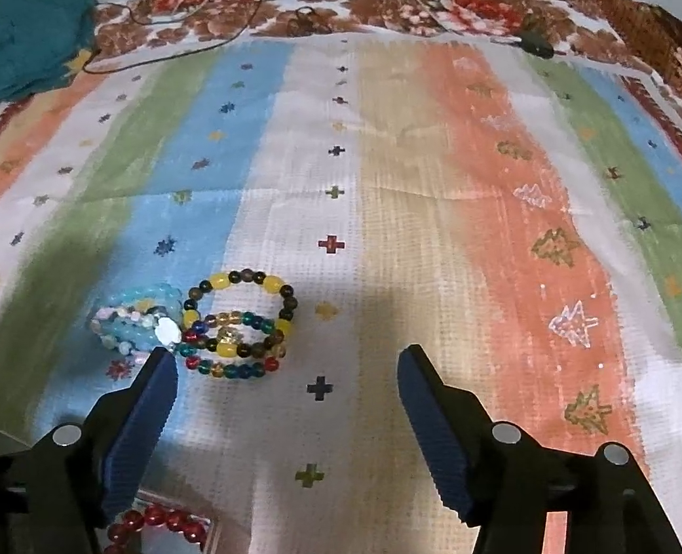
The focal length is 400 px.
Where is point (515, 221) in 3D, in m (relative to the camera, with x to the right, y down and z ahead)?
(0.154, -0.046, 0.327)

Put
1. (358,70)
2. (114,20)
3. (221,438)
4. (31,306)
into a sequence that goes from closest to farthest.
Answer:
1. (221,438)
2. (31,306)
3. (358,70)
4. (114,20)

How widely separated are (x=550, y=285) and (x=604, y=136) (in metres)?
0.301

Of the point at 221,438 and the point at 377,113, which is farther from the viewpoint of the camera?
the point at 377,113

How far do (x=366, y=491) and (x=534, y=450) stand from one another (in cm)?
15.3

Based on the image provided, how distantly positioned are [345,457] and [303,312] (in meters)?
0.105

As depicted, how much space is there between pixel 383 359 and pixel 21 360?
10.98 inches

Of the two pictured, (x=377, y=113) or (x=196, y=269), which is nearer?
(x=196, y=269)

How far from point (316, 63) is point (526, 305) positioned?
17.59 inches

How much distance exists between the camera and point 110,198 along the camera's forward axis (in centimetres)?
36.2

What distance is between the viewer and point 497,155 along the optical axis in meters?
0.383

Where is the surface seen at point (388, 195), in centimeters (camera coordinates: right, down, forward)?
(4.2, -7.1, 34.5)

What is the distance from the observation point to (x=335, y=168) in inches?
14.58

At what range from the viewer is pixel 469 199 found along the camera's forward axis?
1.118 ft

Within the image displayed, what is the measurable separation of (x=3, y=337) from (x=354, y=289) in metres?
0.301

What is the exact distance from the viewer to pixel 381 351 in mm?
260

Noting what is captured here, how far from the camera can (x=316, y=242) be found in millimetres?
315

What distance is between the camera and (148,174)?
0.385 m

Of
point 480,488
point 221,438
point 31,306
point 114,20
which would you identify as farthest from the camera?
point 114,20

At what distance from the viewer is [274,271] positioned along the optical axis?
30.0 cm

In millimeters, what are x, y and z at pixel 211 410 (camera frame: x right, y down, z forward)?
(-80, 85, 237)

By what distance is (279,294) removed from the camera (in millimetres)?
287

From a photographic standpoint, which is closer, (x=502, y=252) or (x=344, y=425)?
(x=344, y=425)
